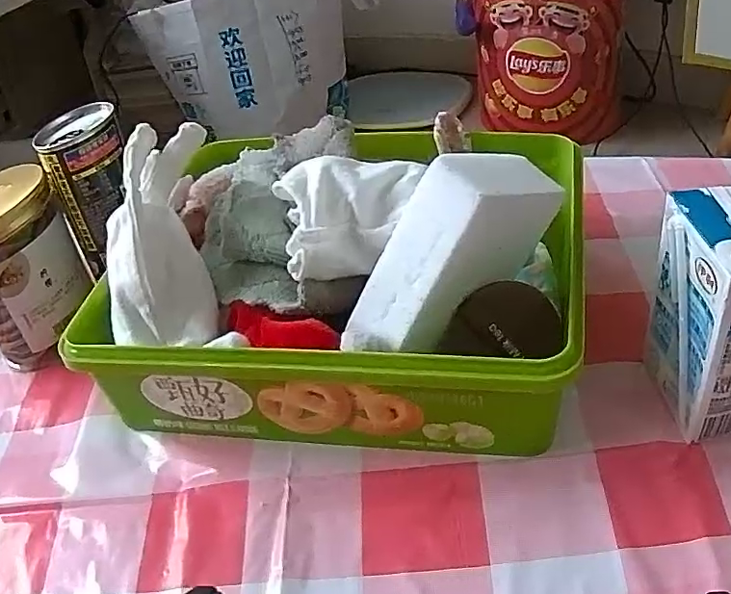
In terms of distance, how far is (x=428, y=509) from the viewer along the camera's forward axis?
0.308 metres

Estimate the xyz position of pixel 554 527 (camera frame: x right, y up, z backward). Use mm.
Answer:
(81, -98, -290)

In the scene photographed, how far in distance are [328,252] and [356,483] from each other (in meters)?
0.106

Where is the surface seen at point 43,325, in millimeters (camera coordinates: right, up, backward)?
(-203, -11, -422)

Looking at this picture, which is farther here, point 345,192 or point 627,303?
point 627,303

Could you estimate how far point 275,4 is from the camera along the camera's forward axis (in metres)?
1.101

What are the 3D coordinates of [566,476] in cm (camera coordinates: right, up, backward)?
(9.1, -8.0, -30.9)

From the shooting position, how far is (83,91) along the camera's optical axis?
1.696 m

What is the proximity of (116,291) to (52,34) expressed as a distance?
166.5 cm

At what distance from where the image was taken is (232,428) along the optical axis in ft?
1.156

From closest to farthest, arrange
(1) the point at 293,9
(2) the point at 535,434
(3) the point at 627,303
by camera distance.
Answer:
(2) the point at 535,434
(3) the point at 627,303
(1) the point at 293,9

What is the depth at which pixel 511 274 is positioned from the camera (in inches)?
12.70

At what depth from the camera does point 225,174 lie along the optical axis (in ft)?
1.323

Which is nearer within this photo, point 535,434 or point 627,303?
point 535,434

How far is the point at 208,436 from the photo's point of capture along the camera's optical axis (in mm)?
361

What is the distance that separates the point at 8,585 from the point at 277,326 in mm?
192

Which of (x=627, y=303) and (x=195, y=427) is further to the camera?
(x=627, y=303)

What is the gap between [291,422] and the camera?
33.8 centimetres

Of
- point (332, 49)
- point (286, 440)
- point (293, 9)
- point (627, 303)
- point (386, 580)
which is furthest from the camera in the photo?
point (332, 49)

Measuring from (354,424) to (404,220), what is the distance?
9.8 cm

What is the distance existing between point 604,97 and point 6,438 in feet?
3.360

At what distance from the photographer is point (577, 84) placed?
3.543 feet

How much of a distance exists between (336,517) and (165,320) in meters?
0.123
